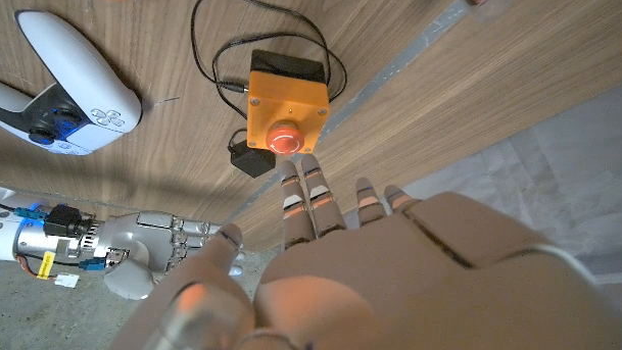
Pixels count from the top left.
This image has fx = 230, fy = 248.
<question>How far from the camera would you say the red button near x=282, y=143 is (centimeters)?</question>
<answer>About 23.5 centimeters</answer>
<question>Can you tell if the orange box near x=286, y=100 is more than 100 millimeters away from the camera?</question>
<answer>Yes</answer>
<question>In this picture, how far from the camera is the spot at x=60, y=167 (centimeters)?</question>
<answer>About 37.5 centimeters</answer>
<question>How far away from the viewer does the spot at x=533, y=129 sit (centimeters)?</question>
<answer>About 36.4 centimeters</answer>
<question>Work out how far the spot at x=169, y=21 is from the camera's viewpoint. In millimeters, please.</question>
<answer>About 209 millimeters</answer>
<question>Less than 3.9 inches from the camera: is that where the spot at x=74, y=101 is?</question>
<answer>No</answer>
